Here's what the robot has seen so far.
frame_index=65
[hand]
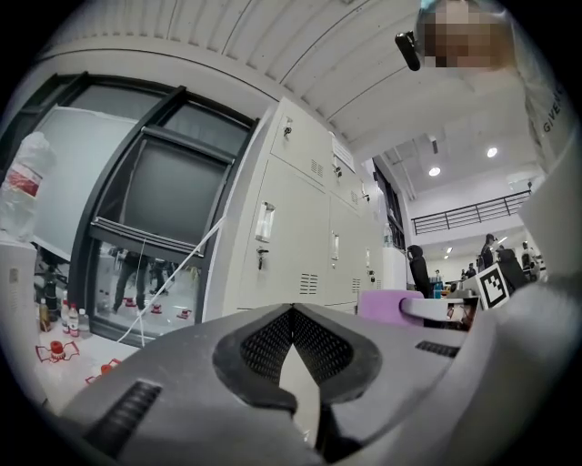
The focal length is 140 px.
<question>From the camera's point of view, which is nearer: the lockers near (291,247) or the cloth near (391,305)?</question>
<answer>the cloth</answer>
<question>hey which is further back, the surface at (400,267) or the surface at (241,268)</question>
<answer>the surface at (400,267)</answer>
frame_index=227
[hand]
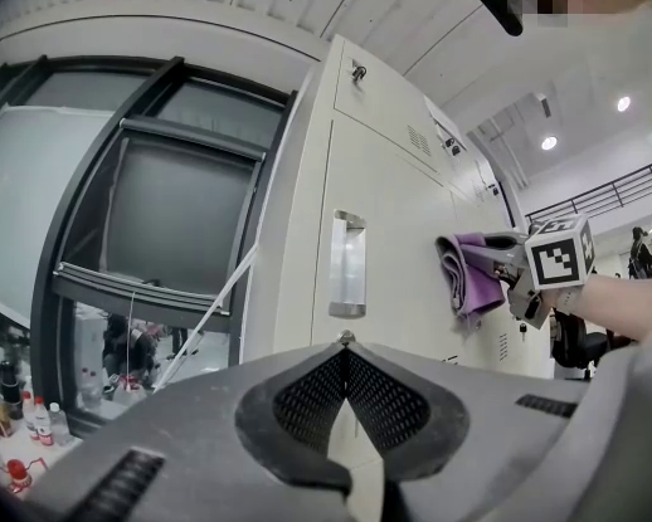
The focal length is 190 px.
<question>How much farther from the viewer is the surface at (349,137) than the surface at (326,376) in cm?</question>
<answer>14.4 cm</answer>
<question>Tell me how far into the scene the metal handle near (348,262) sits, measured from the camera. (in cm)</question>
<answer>19.0 cm</answer>
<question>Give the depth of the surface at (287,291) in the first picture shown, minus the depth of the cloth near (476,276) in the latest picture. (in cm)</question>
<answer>10.8 cm</answer>
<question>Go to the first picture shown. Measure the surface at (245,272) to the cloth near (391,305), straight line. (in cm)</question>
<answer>29.9 cm</answer>
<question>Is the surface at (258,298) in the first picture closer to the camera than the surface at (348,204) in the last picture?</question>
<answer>no</answer>
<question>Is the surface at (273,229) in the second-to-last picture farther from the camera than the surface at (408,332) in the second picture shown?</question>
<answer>yes</answer>
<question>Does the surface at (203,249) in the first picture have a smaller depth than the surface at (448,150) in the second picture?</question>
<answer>no</answer>
